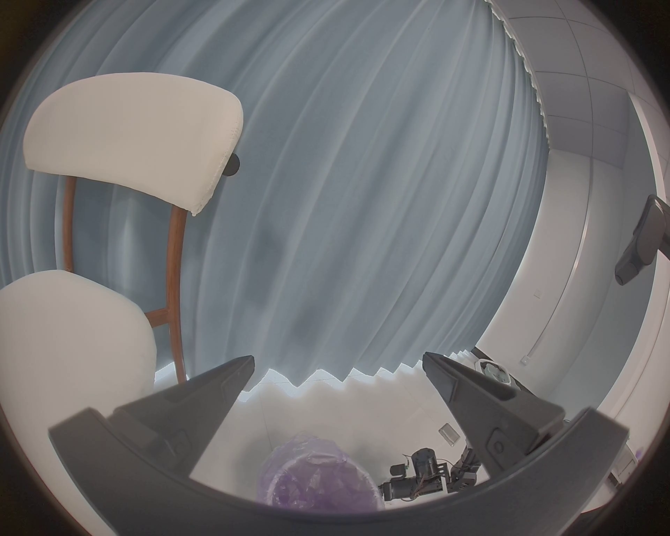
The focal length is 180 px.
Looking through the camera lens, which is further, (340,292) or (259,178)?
(340,292)

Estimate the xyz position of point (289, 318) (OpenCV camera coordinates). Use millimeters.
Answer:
(-160, 177, 615)

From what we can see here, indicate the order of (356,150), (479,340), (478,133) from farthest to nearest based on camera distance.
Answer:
(479,340) → (478,133) → (356,150)

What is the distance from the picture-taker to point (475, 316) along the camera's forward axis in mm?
1224

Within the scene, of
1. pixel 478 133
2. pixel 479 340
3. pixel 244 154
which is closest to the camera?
pixel 244 154

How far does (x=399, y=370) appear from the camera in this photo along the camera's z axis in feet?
3.472

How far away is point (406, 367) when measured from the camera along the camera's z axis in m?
1.108

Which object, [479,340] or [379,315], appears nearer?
[379,315]

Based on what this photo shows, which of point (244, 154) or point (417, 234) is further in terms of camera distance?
point (417, 234)

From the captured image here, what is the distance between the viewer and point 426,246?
0.623 metres

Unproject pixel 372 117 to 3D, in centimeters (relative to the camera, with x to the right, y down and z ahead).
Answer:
(10.1, -40.9, 39.4)

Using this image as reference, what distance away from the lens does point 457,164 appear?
1.754ft

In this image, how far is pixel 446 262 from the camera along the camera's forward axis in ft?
2.445

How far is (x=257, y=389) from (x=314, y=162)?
818 millimetres

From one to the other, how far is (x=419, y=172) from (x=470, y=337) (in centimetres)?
167.9

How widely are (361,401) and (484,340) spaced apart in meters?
1.849

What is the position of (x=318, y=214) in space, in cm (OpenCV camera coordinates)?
(-4.3, -14.3, 46.3)

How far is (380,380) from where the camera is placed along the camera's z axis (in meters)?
0.916

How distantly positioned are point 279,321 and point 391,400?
73.6 centimetres

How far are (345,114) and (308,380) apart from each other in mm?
1002

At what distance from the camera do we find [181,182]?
0.168 meters

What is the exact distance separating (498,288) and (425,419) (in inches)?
49.63

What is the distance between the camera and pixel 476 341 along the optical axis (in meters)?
1.615
